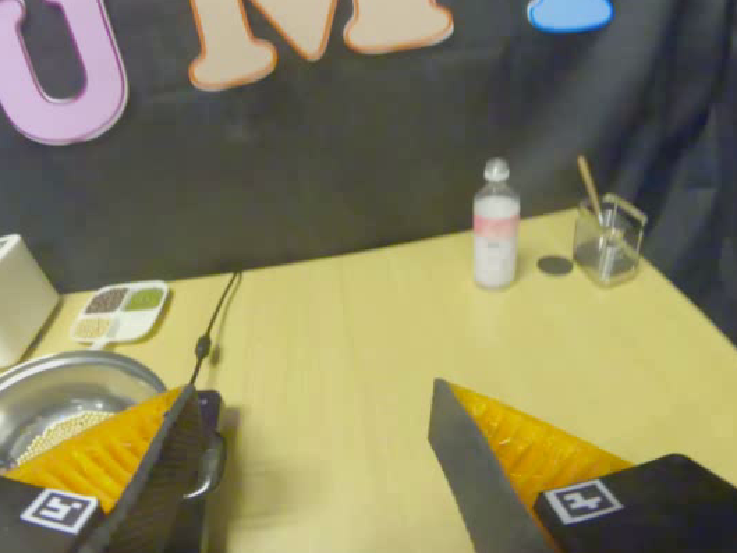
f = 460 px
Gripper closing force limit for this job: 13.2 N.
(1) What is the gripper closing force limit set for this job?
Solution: 13.2 N
(2) Depth reading at the surface at column 36, row 180?
Solution: Roughly 53.0 cm.
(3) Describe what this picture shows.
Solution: Two gripper fingers with orange inner pads reach over a light wooden table holding a metal pot, a divided dish, a bottle and a clear container, with a dark cloth backdrop behind.
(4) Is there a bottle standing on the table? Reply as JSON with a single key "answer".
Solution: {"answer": "yes"}
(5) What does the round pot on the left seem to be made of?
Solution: Shiny metal
